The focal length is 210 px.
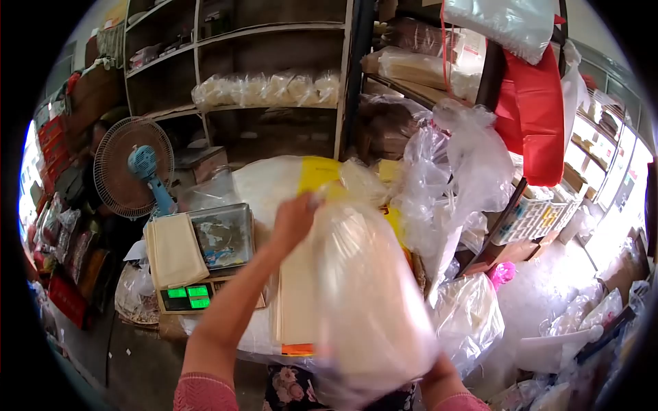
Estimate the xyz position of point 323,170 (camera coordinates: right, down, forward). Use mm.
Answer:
(-83, -179, 960)

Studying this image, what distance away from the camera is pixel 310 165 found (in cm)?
97.2

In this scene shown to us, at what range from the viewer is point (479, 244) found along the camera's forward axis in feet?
2.354

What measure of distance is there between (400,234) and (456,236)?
7.65 inches

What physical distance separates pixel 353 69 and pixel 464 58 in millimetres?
769

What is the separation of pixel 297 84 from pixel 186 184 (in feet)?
2.276

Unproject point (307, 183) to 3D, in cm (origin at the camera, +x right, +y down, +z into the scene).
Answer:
(-14.4, -11.0, 88.4)

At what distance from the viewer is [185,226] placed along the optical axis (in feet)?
1.587

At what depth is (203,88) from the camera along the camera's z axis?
0.705m

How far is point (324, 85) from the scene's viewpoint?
2.509 feet

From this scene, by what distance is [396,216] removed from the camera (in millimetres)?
723

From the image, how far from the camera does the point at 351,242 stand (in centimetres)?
30.4

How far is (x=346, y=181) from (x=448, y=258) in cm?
52.8

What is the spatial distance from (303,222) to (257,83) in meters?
0.749

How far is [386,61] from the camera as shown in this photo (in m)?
0.686

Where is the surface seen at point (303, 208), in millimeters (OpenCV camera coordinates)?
(-59, -1, 331)

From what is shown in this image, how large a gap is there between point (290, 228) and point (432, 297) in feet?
1.942

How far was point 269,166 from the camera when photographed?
0.934 metres
